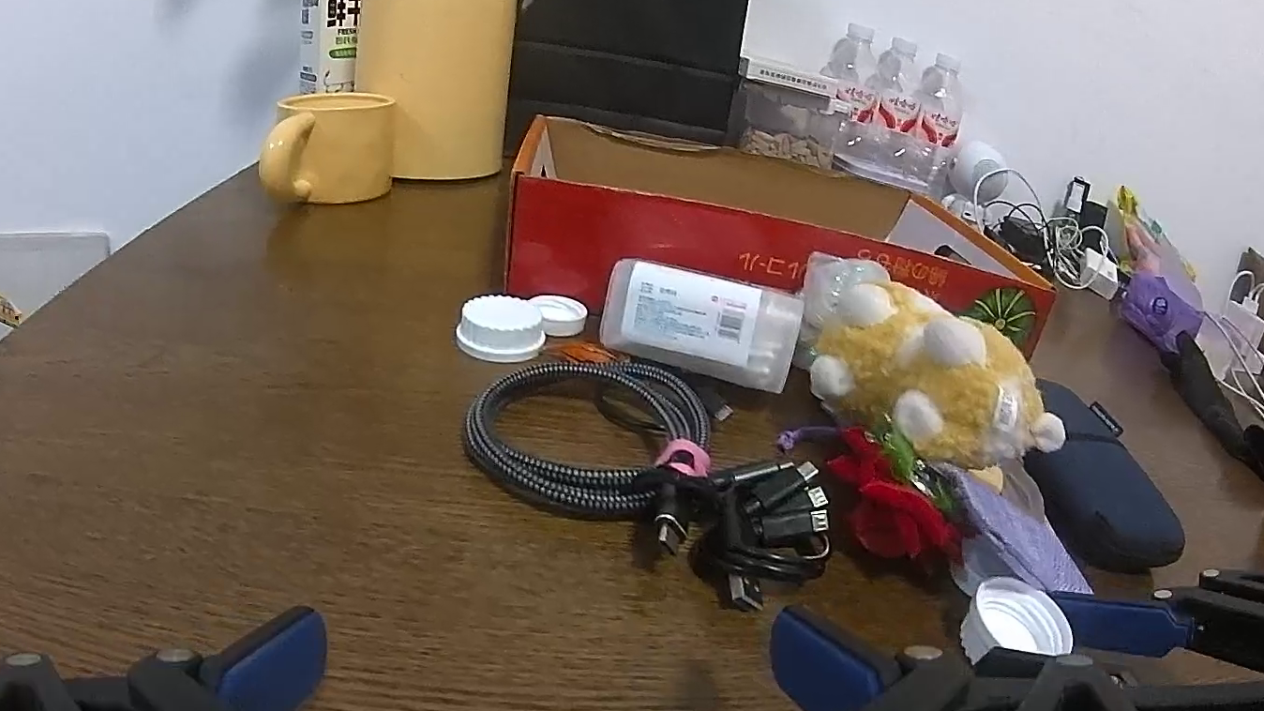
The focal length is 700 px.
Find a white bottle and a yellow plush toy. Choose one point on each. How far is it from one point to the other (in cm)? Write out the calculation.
White bottle: pixel (700, 326), depth ~ 28.3 cm
Yellow plush toy: pixel (925, 375), depth ~ 21.5 cm
Offset across the image ~ 7.0 cm
Depth offset = 28.3 - 21.5 = 6.8 cm
Distance = sqrt(offset across the image**2 + depth offset**2) = sqrt(7.0**2 + 6.8**2) = 9.8 cm
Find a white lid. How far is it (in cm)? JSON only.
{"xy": [1015, 627], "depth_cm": 18.0}
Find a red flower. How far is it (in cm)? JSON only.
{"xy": [897, 514], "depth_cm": 20.6}
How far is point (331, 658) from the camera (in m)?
0.175
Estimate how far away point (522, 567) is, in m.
0.212
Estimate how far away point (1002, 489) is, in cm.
25.6
